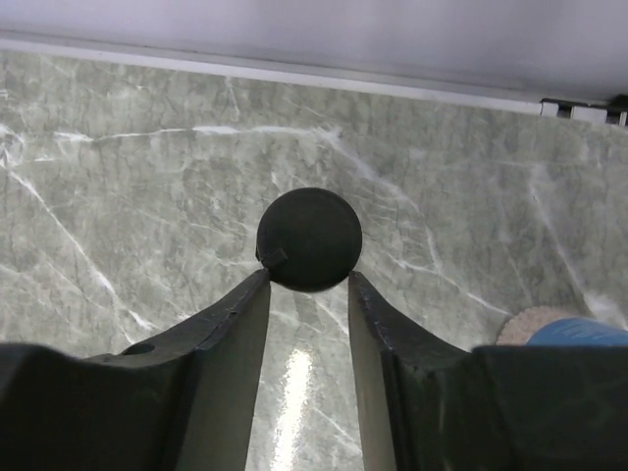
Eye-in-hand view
How far into the scene is the spot at (396, 374), counting from the camera? [centimetres] Answer: 5.1 cm
How far into the scene is the spot at (502, 279), counting from the camera? [centimetres] Answer: 23.7 cm
How far into the scene is the spot at (151, 174), counting from the camera? [centimetres] Answer: 27.2 cm
How far into the scene is the spot at (142, 156), counting from the camera? [centimetres] Answer: 27.3 cm
How far into the scene is the spot at (172, 150), counting from the camera? [centimetres] Answer: 27.0 cm
How far into the scene is the spot at (227, 48), counting from the camera? [centimetres] Answer: 28.2 cm
